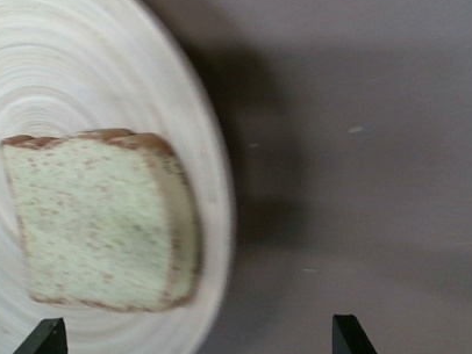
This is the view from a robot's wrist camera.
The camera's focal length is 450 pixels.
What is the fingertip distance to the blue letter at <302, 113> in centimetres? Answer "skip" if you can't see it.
skip
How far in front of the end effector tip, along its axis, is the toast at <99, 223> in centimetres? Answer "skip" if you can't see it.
Approximately 10.7 centimeters.
